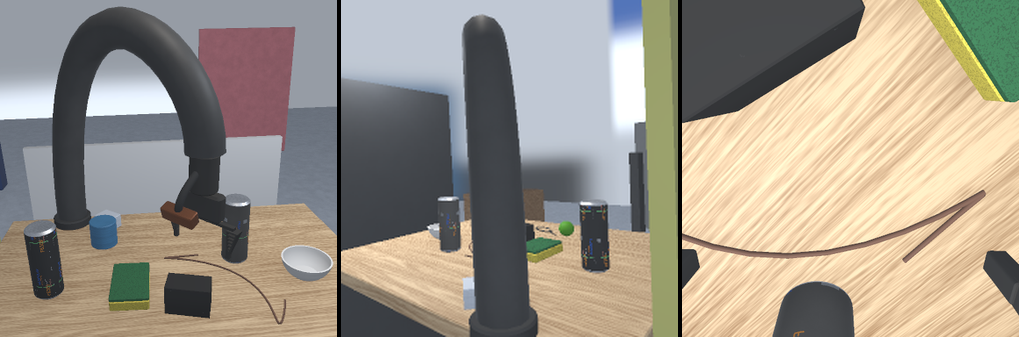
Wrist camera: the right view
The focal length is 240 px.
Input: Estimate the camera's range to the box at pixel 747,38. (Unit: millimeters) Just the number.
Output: 80
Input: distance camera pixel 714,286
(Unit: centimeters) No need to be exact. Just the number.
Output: 17
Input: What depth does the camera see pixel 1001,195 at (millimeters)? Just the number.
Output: 161
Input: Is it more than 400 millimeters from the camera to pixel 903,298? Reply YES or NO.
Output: NO
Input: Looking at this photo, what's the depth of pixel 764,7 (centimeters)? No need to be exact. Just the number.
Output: 8
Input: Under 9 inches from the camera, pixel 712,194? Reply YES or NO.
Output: YES
